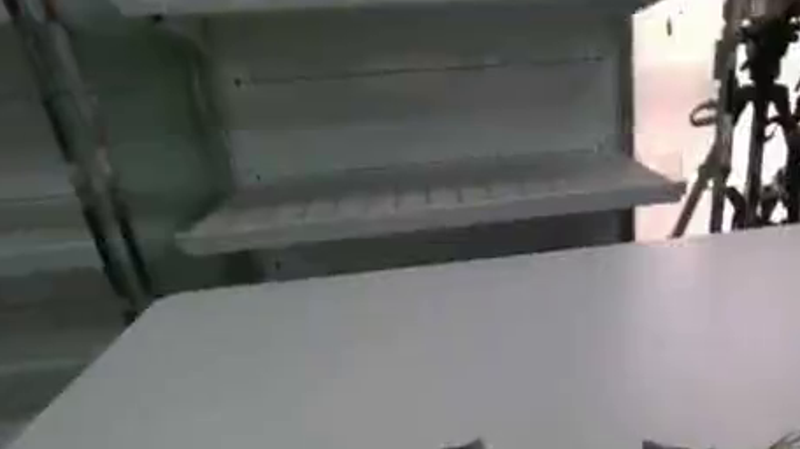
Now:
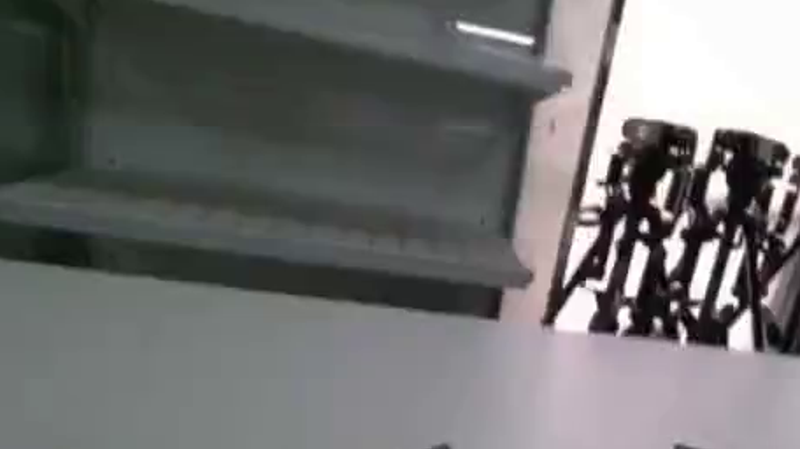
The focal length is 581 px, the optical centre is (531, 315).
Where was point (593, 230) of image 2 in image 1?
[712, 127]
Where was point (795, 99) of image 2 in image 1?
out of view
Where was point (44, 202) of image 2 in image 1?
[242, 227]
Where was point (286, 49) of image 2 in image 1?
[384, 23]
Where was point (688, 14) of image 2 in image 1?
out of view
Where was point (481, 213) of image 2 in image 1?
[598, 137]
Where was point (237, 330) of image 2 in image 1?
[553, 292]
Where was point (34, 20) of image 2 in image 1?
[175, 62]
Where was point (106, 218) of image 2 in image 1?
[297, 228]
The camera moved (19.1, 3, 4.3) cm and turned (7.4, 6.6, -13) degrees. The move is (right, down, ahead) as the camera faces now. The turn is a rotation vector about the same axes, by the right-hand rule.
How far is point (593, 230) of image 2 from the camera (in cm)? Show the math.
In image 1: (712, 127)
Lens distortion: small
With the camera's turn undone = (712, 127) rotated by (-7.4, -6.6, 13) degrees = (664, 246)
Shift in x = 664 - 593 = 71 px
Pixels from centre = 664 - 531 = 133 px
Depth = (focal length × move right - pixels from centre × move ahead) / shift = (581 × 19.1 - 133 × 4.3) / 71 = (11097.1 - 571.9) / 71 = 10525.2 / 71 = 148.2 cm
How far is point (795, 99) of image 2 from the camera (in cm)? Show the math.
In image 1: out of view, so can't triangulate
Depth by eye ≈ 175.4 cm
